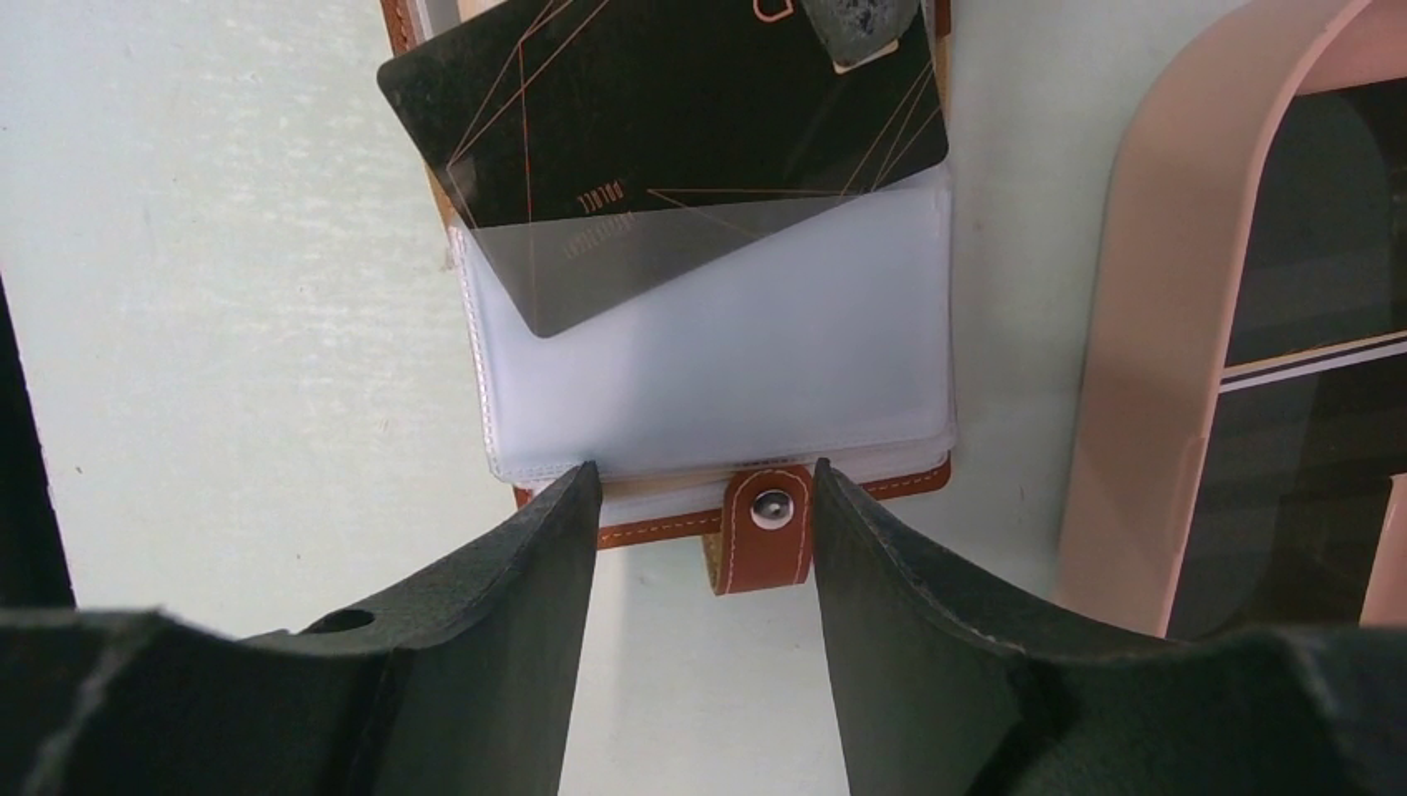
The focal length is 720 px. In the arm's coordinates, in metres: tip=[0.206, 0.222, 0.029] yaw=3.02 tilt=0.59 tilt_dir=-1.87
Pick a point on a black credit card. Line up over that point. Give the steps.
Black credit card: pixel (664, 100)
Where the gripper would land: (701, 476)
Error right in the picture ≈ -0.007 m
Error up in the picture ≈ 0.073 m
Picture right, in the arm's axes = (cos(yaw), sin(yaw)) = (cos(3.02), sin(3.02)) = (-0.993, 0.121)
Picture up, in the arm's axes = (-sin(yaw), cos(yaw)) = (-0.121, -0.993)
Move = error right × picture right + error up × picture up = -0.007 × (-0.993, 0.121) + 0.073 × (-0.121, -0.993) = (-0.002, -0.073) m
New position = tip + move = (0.206, 0.222) + (-0.002, -0.073) = (0.204, 0.149) m
Length of the move = √((-0.002)² + (-0.073)²) = 0.073 m
Lined up already (within 0.02 m)? 0.073 ≥ 0.02, so no
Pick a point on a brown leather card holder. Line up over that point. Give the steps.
Brown leather card holder: pixel (774, 551)
Where the gripper would land: (701, 476)
Error right in the picture ≈ 0.017 m
Error up in the picture ≈ -0.020 m
Picture right, in the arm's axes = (cos(yaw), sin(yaw)) = (cos(3.02), sin(3.02)) = (-0.993, 0.121)
Picture up, in the arm's axes = (-sin(yaw), cos(yaw)) = (-0.121, -0.993)
Move = error right × picture right + error up × picture up = 0.017 × (-0.993, 0.121) + (-0.020) × (-0.121, -0.993) = (-0.014, 0.022) m
New position = tip + move = (0.206, 0.222) + (-0.014, 0.022) = (0.192, 0.244) m
Length of the move = √((-0.014)² + 0.022²) = 0.026 m
Lined up already (within 0.02 m)? 0.026 ≥ 0.02, so no
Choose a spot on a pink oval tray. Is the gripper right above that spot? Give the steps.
Pink oval tray: pixel (1145, 332)
Where the gripper would land: (701, 476)
Error right in the picture ≈ 0.090 m
Error up in the picture ≈ 0.030 m
Picture right, in the arm's axes = (cos(yaw), sin(yaw)) = (cos(3.02), sin(3.02)) = (-0.993, 0.121)
Picture up, in the arm's axes = (-sin(yaw), cos(yaw)) = (-0.121, -0.993)
Move = error right × picture right + error up × picture up = 0.090 × (-0.993, 0.121) + 0.030 × (-0.121, -0.993) = (-0.093, -0.019) m
New position = tip + move = (0.206, 0.222) + (-0.093, -0.019) = (0.113, 0.203) m
Length of the move = √((-0.093)² + (-0.019)²) = 0.095 m
Lined up (within 0.02 m)? 0.095 ≥ 0.02, so no
